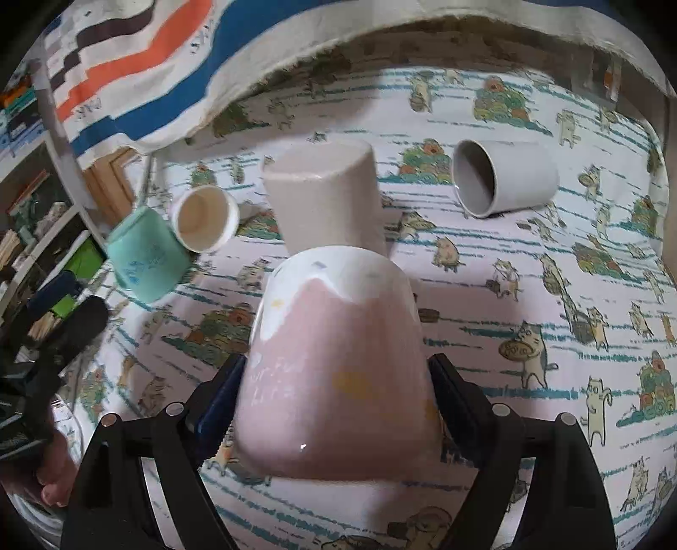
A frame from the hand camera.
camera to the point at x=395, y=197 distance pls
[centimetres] 29.1cm
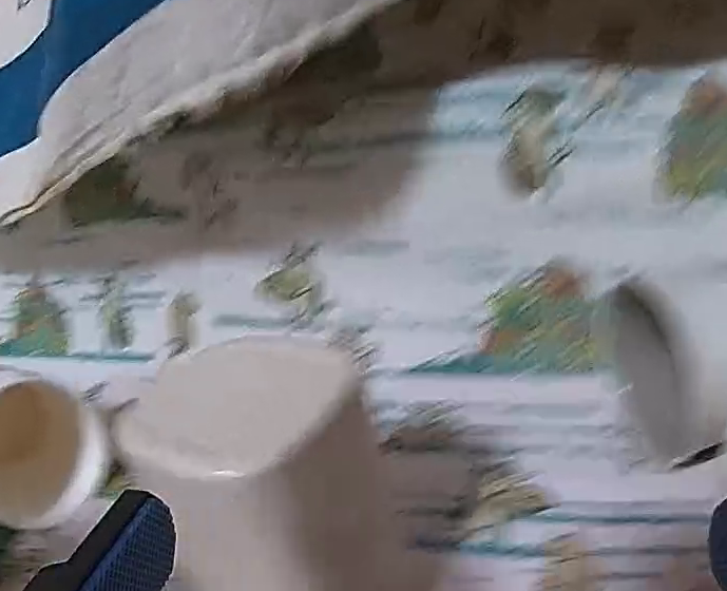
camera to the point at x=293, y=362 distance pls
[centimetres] 19.0cm
